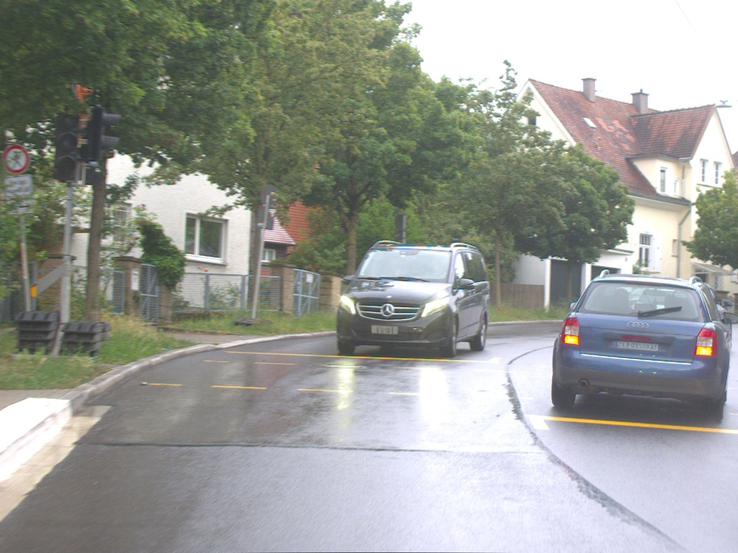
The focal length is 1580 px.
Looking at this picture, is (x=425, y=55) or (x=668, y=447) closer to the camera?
(x=668, y=447)

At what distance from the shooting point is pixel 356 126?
3426 cm

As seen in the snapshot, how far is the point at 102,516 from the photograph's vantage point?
8.84 m

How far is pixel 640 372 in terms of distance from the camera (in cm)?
1480

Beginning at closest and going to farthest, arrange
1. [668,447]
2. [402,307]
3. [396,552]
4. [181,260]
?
[396,552] < [668,447] < [402,307] < [181,260]

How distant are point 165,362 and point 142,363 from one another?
112 cm

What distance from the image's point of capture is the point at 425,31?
125 feet

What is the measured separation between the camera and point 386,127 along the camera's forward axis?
37.6 m

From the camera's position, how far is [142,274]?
1375 inches

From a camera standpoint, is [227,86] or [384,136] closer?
[227,86]

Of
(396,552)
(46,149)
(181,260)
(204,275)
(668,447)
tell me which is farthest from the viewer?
(204,275)

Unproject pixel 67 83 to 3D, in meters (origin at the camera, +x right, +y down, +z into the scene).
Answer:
(-3.13, -1.99, 16.36)

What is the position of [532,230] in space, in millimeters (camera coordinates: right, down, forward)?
(5221, -1465, 50612)

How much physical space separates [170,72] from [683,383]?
8.73 meters

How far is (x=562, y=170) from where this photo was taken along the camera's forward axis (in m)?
49.5

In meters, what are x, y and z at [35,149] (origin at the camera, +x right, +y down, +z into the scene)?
(-4.65, -1.76, 22.03)

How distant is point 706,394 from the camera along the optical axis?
48.5 feet

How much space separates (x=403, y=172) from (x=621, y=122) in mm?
39107

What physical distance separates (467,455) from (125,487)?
9.62ft

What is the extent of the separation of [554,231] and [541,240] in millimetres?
1717

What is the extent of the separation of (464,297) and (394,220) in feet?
83.0

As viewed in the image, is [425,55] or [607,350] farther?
[425,55]

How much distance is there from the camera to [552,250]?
175 feet
